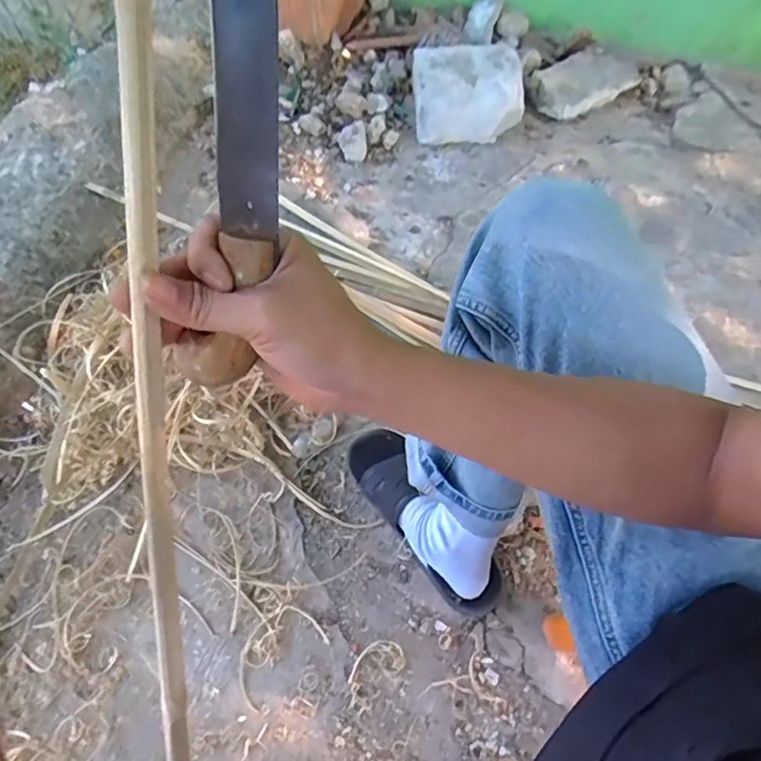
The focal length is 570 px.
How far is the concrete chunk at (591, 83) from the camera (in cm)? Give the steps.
Edges: (536, 110), (635, 65)
Real span ≈ 25.2 cm
Apparent span = √((635 − 536)² + (110 − 65)²) = 109 px
Depth = focal length × real span ÷ apparent span = 570 × 25.2 ÷ 109 = 131.8 cm
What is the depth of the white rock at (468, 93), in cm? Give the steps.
Edges: (413, 93), (524, 93)
Real span ≈ 24.5 cm
Apparent span = 524 − 413 = 111 px
Depth = focal length × real span ÷ apparent span = 570 × 24.5 ÷ 111 = 125.8 cm
